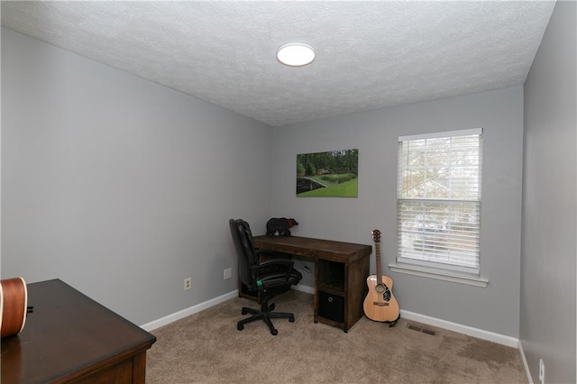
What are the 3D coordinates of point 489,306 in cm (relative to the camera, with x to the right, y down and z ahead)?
(183, 104, 253)

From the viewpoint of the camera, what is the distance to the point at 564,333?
4.03 feet

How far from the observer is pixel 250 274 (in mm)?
2584

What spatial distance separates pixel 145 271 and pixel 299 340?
1528 millimetres

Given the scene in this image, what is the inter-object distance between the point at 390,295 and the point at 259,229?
71.8 inches

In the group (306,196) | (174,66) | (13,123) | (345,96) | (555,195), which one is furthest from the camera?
(306,196)

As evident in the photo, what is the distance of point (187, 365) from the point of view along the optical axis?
2.08 meters

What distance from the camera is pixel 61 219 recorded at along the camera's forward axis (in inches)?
79.8

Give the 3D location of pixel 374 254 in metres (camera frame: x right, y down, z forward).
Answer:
(0.97, 0.70, 3.12)

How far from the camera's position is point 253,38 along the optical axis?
1.78m

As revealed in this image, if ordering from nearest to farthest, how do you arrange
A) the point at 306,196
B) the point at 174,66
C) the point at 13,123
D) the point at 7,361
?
the point at 7,361
the point at 13,123
the point at 174,66
the point at 306,196

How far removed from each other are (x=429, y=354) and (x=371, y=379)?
0.65 m

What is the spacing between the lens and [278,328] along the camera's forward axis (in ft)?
8.77

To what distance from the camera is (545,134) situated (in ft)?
5.34

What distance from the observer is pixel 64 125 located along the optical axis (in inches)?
80.0

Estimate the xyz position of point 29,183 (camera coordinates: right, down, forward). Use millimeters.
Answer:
(-1746, -58, 1870)

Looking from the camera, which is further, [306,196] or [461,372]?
[306,196]

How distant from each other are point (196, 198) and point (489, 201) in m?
2.85

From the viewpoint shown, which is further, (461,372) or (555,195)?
(461,372)

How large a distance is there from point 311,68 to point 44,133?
1.98 m

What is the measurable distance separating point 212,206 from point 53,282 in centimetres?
175

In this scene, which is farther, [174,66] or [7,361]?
[174,66]

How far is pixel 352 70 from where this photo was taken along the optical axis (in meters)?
2.22
